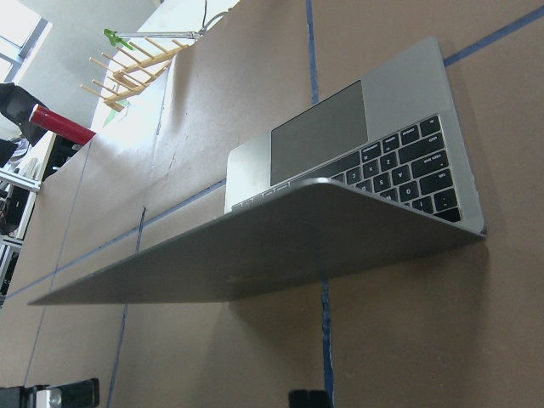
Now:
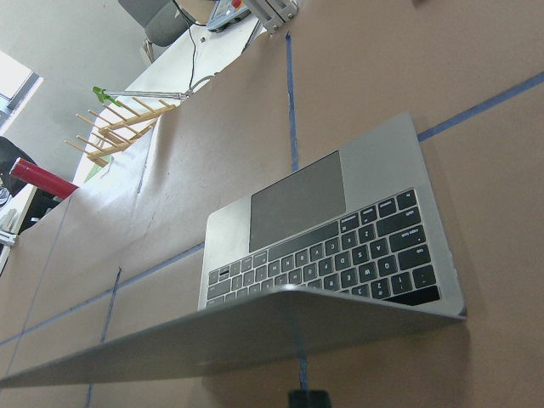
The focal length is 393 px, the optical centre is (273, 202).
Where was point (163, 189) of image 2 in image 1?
[182, 130]
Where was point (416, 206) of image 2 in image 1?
[439, 131]
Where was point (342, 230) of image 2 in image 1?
[364, 160]
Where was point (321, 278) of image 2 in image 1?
hidden
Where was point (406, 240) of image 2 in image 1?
[428, 166]
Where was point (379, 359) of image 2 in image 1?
[399, 278]
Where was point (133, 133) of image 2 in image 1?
[148, 76]
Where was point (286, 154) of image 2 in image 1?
[305, 87]
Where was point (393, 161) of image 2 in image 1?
[417, 88]
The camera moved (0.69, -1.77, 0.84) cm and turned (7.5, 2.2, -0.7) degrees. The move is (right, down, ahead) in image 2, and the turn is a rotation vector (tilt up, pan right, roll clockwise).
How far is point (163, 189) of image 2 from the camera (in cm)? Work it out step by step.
In image 1: (182, 130)
Lens distortion: small
Corrected for the turn = (182, 130) rotated by (-7.5, -2.2, 0.7) degrees = (168, 181)
Parallax in y = 181 - 189 = -8 px, too small to triangulate
Depth ≈ 72.9 cm
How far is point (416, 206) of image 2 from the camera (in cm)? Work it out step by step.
In image 1: (439, 131)
Lens distortion: small
Corrected for the turn = (439, 131) rotated by (-7.5, -2.2, 0.7) degrees = (420, 186)
Parallax in y = 186 - 206 = -20 px
Pixels from centre = 186 - 202 = -16 px
Depth = (focal length × move down - pixels from centre × move ahead) / parallax = (393 × (-1.77) - (-16) × 0.84) / (-20) = (-695.61 - (-13.44)) / (-20) = -682.17 / (-20) = 34.1 cm
